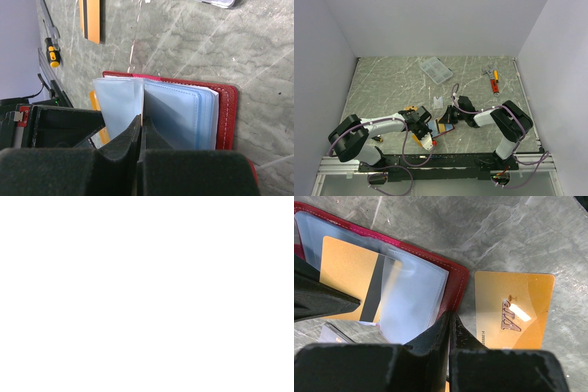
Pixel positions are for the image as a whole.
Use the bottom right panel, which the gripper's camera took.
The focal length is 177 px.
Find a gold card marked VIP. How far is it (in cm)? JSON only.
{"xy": [513, 310], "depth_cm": 13.5}
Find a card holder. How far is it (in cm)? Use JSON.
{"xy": [458, 283], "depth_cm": 13.6}
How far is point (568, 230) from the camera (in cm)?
10.0
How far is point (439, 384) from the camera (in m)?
0.078
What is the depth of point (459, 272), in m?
0.133
